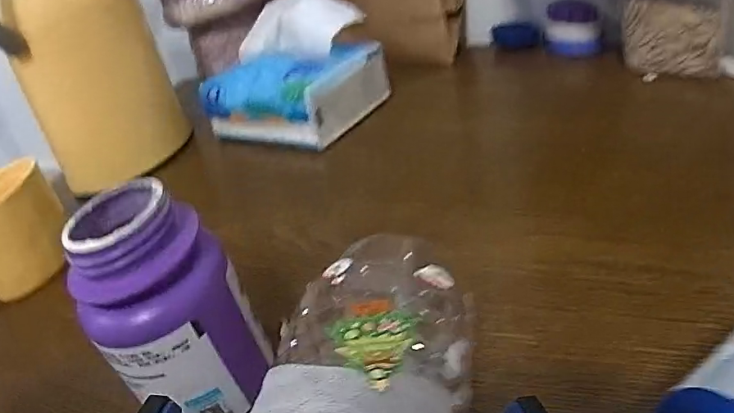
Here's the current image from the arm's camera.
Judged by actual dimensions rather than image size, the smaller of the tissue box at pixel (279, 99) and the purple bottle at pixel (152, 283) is the purple bottle.
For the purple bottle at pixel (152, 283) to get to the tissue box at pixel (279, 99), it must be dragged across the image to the right.
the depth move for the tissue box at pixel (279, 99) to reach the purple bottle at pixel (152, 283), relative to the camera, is closer
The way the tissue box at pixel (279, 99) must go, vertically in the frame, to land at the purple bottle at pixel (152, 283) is down.
